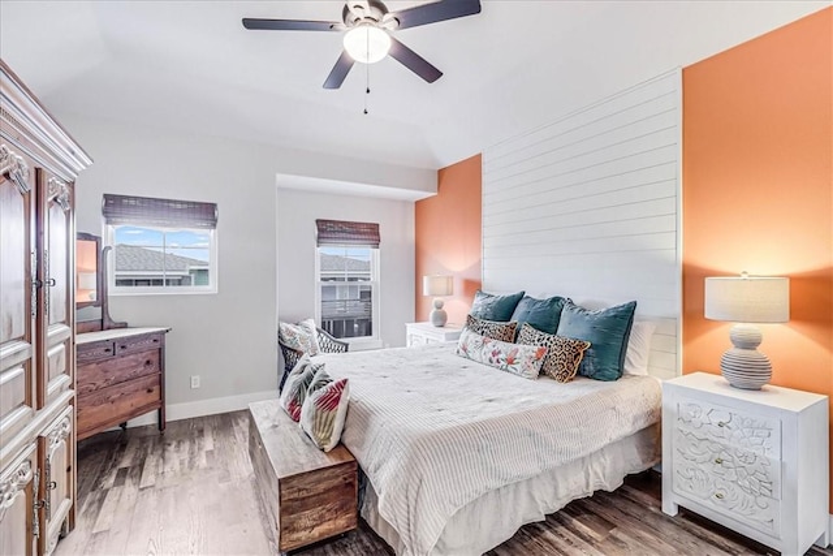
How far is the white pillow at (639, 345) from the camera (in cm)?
277.7
